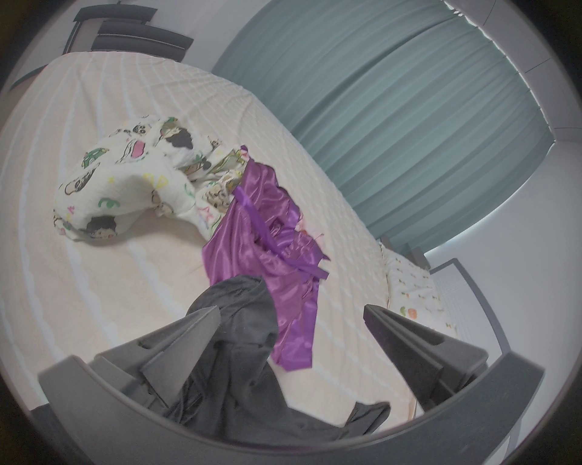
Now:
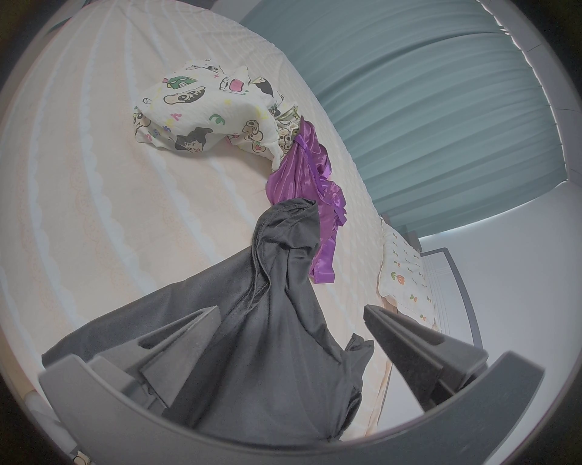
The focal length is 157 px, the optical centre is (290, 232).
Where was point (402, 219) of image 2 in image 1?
[403, 238]
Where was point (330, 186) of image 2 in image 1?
[297, 239]
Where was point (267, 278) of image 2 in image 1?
[204, 386]
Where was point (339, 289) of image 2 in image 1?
[330, 361]
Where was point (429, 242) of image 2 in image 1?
[436, 255]
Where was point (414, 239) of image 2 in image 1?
[420, 256]
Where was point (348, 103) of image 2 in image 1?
[324, 131]
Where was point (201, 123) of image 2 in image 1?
[92, 212]
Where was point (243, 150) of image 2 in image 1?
[173, 220]
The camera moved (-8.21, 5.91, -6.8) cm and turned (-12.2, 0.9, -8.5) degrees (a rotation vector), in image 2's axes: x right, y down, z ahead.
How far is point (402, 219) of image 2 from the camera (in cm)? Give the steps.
Match in image 1: (403, 238)
Lens distortion: too large to triangulate
Depth ≈ 132.8 cm
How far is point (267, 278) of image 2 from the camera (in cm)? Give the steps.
Match in image 1: (204, 386)
Lens distortion: too large to triangulate
Depth ≈ 20.7 cm
